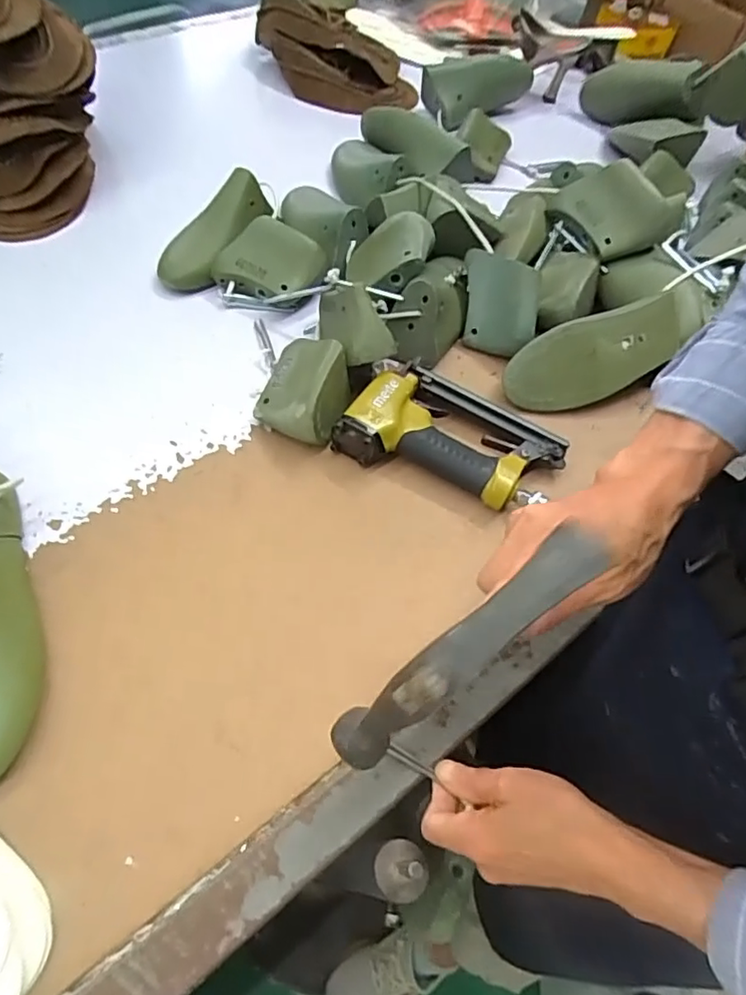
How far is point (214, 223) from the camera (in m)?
0.655
